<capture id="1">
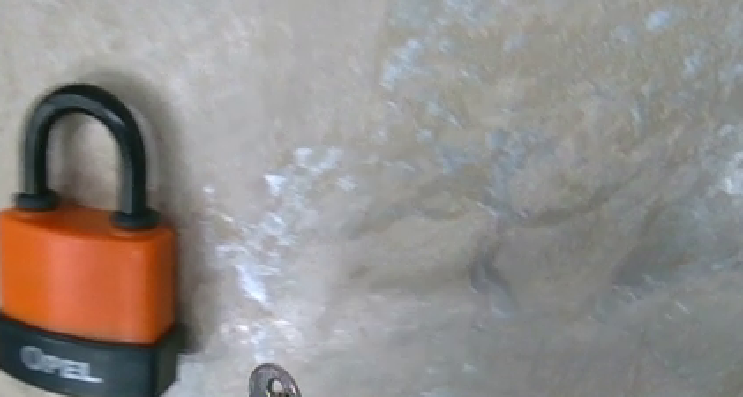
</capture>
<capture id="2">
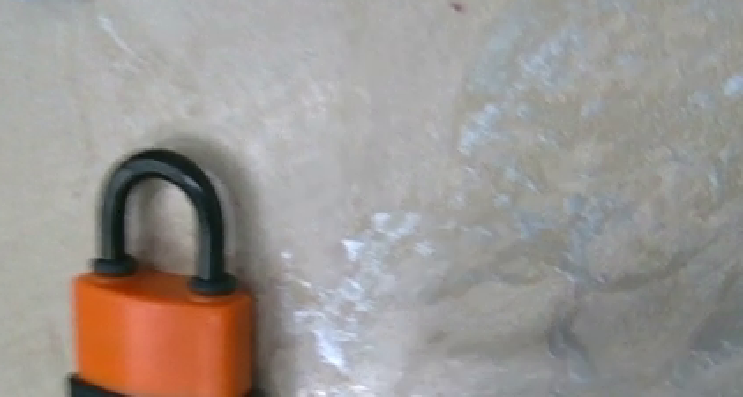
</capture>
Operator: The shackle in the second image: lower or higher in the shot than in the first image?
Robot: Lower
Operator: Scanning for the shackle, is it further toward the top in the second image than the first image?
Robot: No
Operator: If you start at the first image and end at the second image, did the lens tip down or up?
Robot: Up
